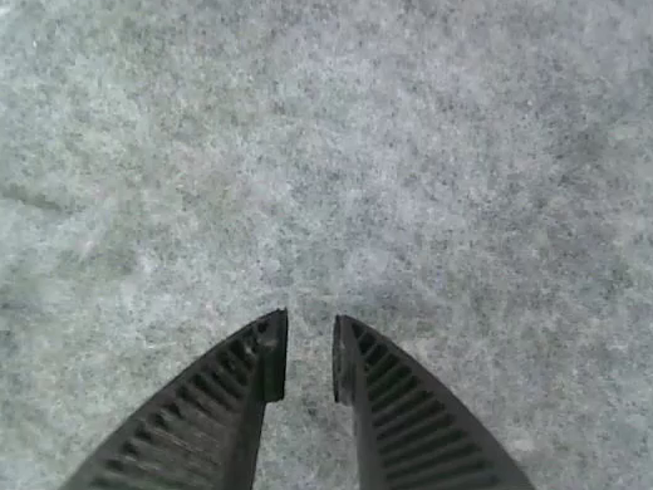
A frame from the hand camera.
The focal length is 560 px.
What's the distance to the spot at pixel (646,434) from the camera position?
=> around 146 mm
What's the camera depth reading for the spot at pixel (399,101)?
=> around 151 mm
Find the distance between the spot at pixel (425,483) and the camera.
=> around 83 mm
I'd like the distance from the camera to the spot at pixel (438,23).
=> around 156 mm
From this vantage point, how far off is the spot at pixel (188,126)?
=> around 146 mm
